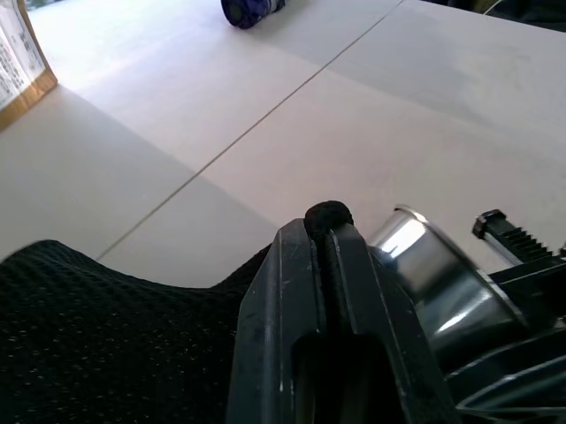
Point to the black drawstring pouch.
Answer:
(88, 335)

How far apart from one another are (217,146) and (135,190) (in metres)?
0.072

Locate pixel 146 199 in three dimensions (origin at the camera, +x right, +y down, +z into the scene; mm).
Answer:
(-94, -10, 239)

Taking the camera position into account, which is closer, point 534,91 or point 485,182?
point 485,182

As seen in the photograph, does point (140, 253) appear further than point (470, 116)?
No

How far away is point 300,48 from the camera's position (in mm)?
390

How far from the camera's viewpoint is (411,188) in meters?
0.254

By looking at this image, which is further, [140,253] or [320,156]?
[320,156]

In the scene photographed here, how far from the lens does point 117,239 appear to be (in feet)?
0.708

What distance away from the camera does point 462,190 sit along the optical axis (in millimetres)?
254

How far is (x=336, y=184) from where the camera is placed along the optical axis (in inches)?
10.06

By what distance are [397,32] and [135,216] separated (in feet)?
1.251

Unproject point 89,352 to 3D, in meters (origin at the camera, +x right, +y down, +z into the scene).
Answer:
(-0.049, 0.036, 0.088)

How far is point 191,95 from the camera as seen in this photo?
32.2cm

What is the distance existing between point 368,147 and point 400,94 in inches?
3.61

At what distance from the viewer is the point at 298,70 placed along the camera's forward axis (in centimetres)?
35.9

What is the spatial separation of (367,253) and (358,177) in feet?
0.638

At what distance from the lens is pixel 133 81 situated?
1.096 ft
